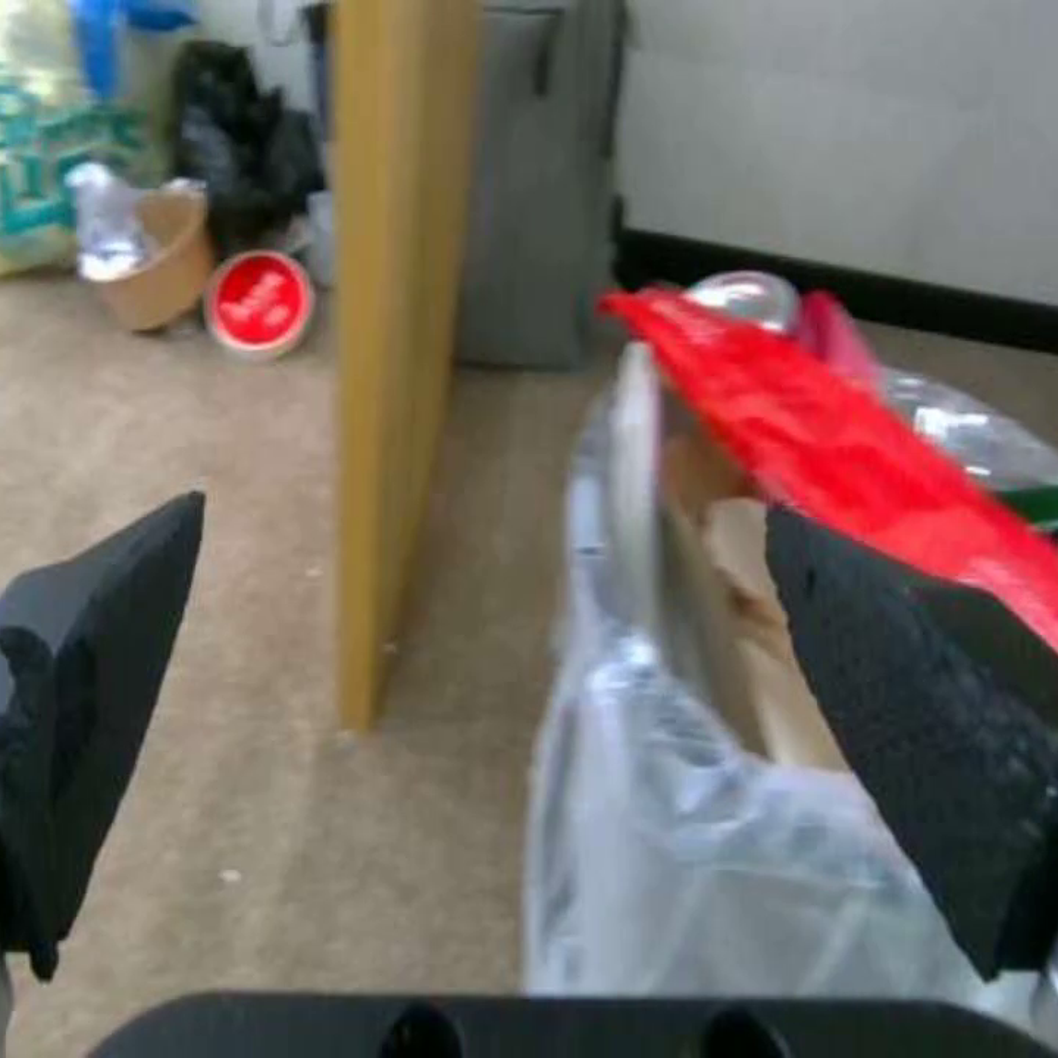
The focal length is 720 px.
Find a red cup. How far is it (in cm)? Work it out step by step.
Position in the image: (260, 303)
Edges: (209, 287), (311, 318)
Size in the image = √((311 - 209)² + (318 - 287)²) = 107 px
Actual size ≈ 13.3 cm
Depth = focal length · actual size / size in the image = 720 · 13.3 / 107 = 89.5 cm
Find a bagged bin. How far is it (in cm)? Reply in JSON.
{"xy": [666, 853], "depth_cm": 24.2}
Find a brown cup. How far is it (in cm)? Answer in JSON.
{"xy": [159, 271], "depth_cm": 89.0}
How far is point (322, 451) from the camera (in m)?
0.83
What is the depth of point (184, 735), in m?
0.52
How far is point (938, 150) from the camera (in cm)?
88.9
